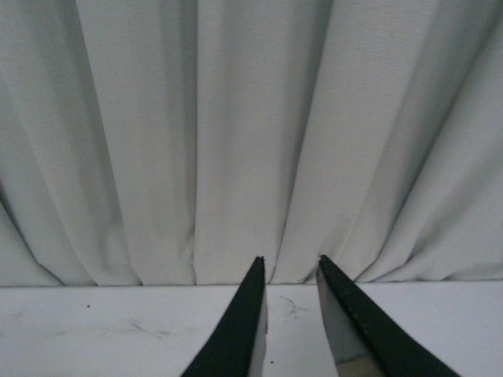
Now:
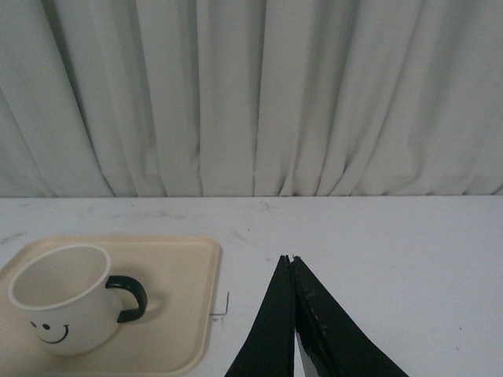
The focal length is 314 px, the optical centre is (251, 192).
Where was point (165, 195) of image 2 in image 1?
[139, 284]
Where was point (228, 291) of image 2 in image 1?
out of view
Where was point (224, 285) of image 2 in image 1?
out of view
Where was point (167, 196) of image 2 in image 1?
[143, 286]
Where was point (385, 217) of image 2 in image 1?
[465, 328]
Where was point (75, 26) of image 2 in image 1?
out of view
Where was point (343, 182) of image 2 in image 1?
[403, 272]
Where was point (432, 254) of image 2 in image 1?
out of view
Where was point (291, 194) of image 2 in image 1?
hidden
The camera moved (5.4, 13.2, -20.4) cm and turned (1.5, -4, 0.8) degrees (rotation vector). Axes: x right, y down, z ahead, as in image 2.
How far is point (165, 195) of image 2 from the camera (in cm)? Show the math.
In image 1: (139, 284)
Lens distortion: small
Without the rotation = (139, 284) rotated by (-1.5, 4, -0.8) degrees = (164, 292)
Shift in y = 292 − 195 = 97 px
Pixels from centre = 292 − 192 = 100 px
Depth = (focal length × move down − pixels from centre × move ahead) ÷ shift = (314 × 13.2 − 100 × (-20.4)) ÷ 97 = (4144.8 − (-2040)) ÷ 97 = 6184.8 ÷ 97 = 63.8 cm
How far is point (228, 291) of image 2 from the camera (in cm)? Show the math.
In image 1: out of view, so can't triangulate
Estimated depth ≈ 42.4 cm
